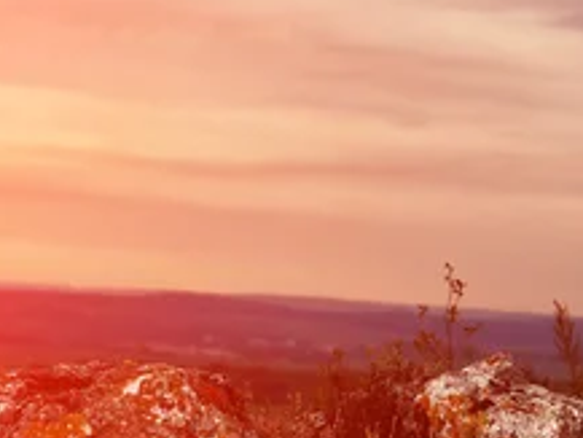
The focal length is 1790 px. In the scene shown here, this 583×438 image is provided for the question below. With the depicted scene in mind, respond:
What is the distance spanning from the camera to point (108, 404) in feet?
33.2

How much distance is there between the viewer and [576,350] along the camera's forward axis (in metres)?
12.0

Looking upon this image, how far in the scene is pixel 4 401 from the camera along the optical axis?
10.3 meters

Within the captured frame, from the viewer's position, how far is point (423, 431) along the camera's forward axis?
37.6ft

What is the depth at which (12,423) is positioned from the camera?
10.1 m

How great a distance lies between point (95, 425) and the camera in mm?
10036

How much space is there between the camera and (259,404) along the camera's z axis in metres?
11.8

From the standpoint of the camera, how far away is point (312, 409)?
11662 mm
